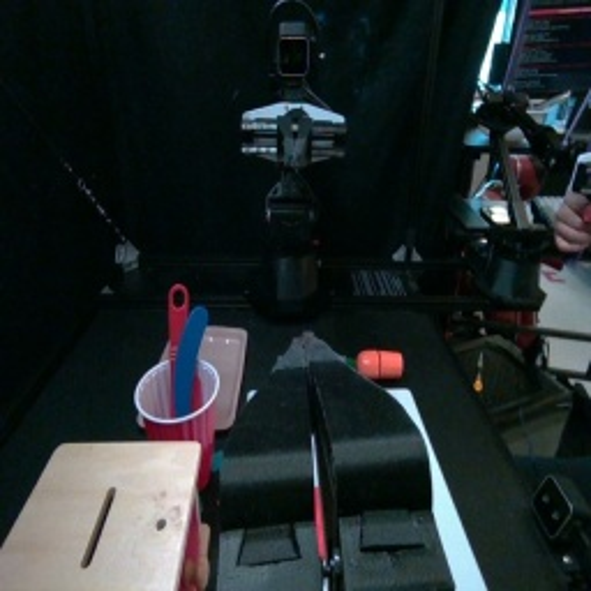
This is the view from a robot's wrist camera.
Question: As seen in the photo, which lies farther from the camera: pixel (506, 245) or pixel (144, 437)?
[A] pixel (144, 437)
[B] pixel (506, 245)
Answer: [B]

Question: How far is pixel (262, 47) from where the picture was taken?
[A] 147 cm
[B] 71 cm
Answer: [B]

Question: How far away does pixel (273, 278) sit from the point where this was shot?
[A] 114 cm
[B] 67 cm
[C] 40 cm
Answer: [B]

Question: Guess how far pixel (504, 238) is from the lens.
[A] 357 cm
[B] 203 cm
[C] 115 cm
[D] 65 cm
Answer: [D]

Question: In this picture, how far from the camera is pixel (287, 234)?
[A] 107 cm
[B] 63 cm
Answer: [B]

